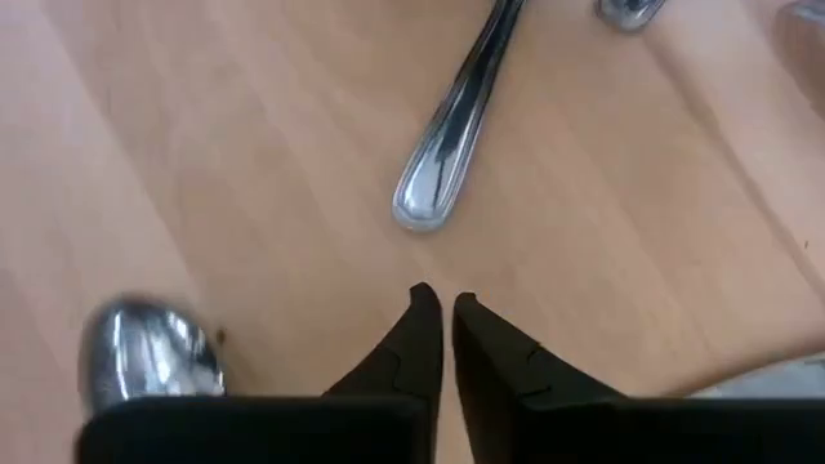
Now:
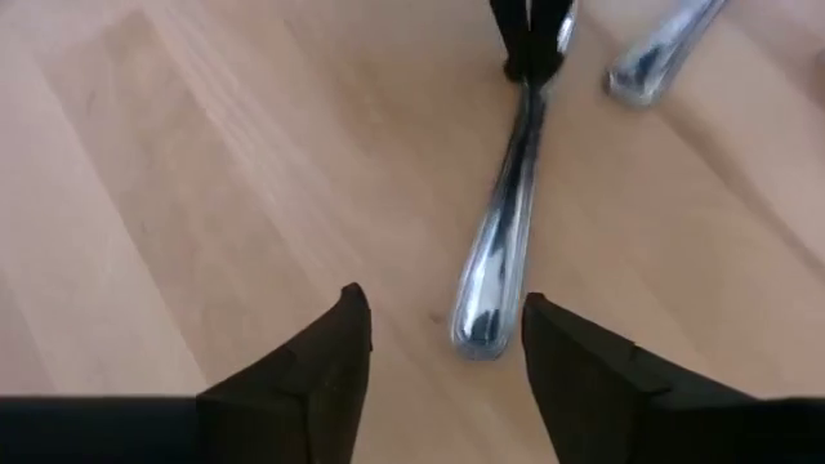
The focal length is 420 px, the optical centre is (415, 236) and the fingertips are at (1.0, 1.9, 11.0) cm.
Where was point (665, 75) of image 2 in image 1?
[653, 2]
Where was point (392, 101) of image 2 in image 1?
out of view
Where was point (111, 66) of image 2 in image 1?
out of view
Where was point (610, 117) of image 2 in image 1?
[594, 33]
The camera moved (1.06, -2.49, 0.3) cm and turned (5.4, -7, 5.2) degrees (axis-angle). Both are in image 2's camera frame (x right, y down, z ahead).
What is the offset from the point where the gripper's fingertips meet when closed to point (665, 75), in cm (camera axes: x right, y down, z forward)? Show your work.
In image 1: (653, 2)
Lens distortion: small
With the camera's turn undone = (653, 2) rotated by (-5.4, 7, -5.2) degrees = (690, 13)
Shift in y = 13 - 75 = -62 px
Pixels from centre = 13 - 236 = -223 px
Depth = (focal length * move down - pixels from centre * move ahead) / shift = (420 * (-2.49) - (-223) * 0.3) / (-62) = (-1045.8 - (-66.9)) / (-62) = -978.9 / (-62) = 15.8 cm
Right of the camera ≈ 9.5 cm
Down from the camera ≈ -6.2 cm
Offset = (right, down, depth) - fingertips = (9.5, -6.2, 15.8) - (1.0, 1.9, 11.0) = (8.5, -8.1, 4.8) cm
Is that point where the fingertips would close? no
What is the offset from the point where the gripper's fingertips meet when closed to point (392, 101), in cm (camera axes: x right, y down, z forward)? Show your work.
In image 1: out of view, so can't triangulate
Estimated depth ≈ 15.7 cm
Right of the camera = (x - centre x) * depth / focal length = (392 - 415) * 15.7 / 420 = -0.9 cm
Down from the camera = (y - centre y) * depth / focal length = (101 - 236) * 15.7 / 420 = -5.0 cm
Offset = (right, down, depth) - fingertips = (-0.9, -5.0, 15.7) - (1.0, 1.9, 11.0) = (-1.9, -6.9, 4.7) cm
Is that point where the fingertips would close? no
